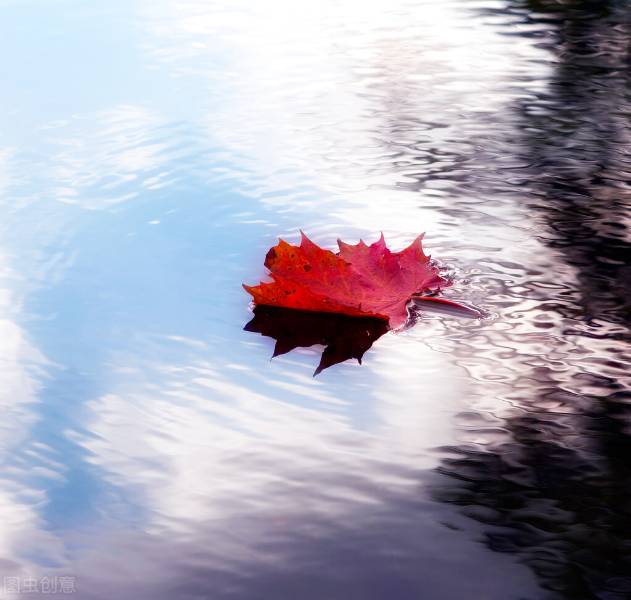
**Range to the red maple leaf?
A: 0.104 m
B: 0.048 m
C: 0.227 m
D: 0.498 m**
D

